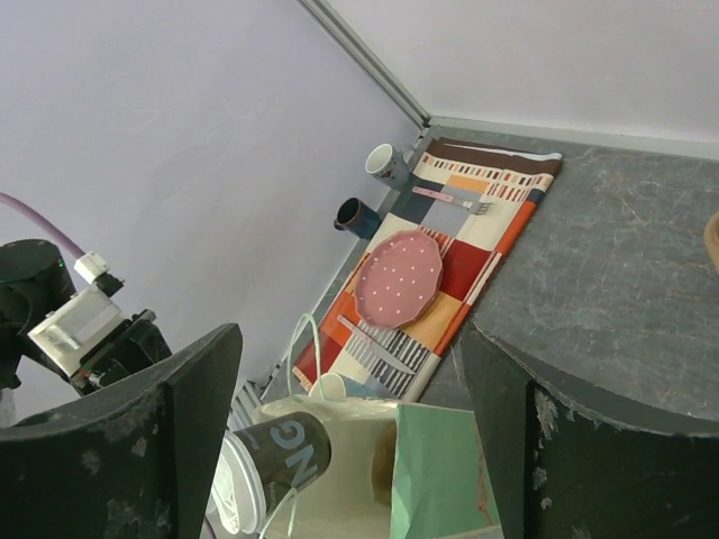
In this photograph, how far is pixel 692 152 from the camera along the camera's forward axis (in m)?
0.559

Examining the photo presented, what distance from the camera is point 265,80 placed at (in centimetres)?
81.3

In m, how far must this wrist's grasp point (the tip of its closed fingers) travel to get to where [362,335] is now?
0.680

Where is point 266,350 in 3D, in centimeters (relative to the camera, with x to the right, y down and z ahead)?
(-21.0, 18.6, 101.8)

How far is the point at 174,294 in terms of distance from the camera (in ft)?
2.829

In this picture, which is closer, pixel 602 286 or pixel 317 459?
pixel 317 459

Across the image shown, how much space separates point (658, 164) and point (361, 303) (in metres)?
0.518

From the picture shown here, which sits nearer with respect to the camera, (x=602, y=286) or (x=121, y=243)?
(x=602, y=286)

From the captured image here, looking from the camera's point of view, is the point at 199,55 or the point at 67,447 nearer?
the point at 67,447

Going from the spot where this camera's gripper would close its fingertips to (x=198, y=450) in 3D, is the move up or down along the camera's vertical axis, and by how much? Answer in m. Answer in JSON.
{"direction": "down", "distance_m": 0.024}

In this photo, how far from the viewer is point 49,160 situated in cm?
68.5

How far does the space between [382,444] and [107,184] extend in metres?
0.617

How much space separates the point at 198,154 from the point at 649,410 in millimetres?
832

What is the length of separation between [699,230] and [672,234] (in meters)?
0.026

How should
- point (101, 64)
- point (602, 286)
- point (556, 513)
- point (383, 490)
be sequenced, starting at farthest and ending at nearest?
point (101, 64) > point (383, 490) > point (602, 286) > point (556, 513)

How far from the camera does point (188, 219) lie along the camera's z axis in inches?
32.54

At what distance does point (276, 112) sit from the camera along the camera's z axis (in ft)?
2.773

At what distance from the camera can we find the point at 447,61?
75.0cm

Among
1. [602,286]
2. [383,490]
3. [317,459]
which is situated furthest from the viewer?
[383,490]

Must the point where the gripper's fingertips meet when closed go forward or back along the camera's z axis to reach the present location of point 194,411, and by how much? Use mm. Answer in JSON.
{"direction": "back", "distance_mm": 44}

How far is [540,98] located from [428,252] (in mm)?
305

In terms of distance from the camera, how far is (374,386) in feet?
2.450

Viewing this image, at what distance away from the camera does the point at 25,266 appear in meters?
0.361

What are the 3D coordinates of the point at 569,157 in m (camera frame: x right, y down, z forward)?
(0.330, -0.176, 0.680)

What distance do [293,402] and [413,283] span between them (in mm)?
353

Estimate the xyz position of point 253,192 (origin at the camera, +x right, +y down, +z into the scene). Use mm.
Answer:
(-207, -155, 875)

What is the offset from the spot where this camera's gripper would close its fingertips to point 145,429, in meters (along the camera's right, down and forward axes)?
(-0.038, 0.009, -0.068)
